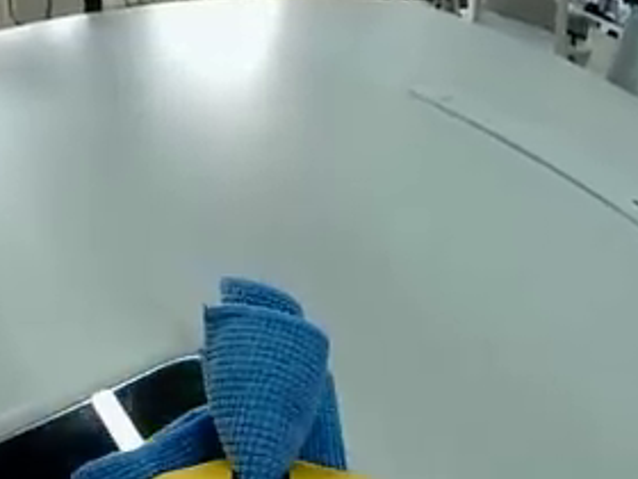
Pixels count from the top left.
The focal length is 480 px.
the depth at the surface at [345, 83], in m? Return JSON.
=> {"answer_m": 0.426}
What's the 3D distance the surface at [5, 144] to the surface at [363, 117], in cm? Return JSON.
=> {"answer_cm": 25.8}
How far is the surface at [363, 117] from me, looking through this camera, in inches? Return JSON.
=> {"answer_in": 14.2}
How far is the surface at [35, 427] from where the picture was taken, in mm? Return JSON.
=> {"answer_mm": 119}
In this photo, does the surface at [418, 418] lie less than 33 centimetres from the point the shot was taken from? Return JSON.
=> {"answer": true}
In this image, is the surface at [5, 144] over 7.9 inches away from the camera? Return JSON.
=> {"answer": true}
